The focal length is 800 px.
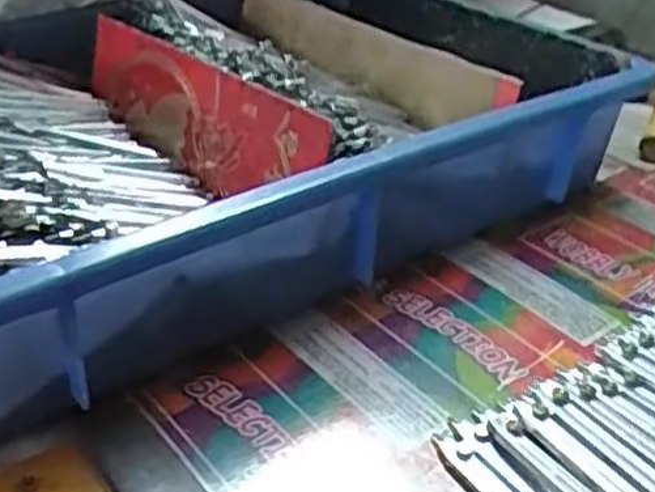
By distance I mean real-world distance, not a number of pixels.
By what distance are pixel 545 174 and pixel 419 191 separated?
0.106 m

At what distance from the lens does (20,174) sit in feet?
1.314

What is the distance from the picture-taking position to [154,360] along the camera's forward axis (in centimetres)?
33.4

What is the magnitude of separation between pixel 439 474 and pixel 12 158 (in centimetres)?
26.7

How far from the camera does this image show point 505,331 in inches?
15.06

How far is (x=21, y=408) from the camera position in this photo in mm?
306

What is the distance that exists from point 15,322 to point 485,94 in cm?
25.9

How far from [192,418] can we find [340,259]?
3.98 inches

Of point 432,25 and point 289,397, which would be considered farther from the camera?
point 432,25

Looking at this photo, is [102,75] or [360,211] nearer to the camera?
[360,211]

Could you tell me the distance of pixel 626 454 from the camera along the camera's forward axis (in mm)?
302

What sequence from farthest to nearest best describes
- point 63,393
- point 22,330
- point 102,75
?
1. point 102,75
2. point 63,393
3. point 22,330

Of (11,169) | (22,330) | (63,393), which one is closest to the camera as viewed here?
(22,330)

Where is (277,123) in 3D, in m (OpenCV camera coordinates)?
(-0.024, -0.059, 0.392)

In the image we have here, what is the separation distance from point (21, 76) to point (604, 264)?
34.4cm

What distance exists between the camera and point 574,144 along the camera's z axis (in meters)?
0.438

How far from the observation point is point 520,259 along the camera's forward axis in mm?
428

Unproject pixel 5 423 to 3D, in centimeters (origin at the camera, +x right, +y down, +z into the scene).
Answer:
(-12.5, 6.9, 30.4)

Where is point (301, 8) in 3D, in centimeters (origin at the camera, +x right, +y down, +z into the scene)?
(-1.7, -15.0, 51.6)

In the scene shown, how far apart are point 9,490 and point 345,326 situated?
16.5cm

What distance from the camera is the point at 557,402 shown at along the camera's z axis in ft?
1.069

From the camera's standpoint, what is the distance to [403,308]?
0.386 m

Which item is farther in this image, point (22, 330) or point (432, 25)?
point (432, 25)
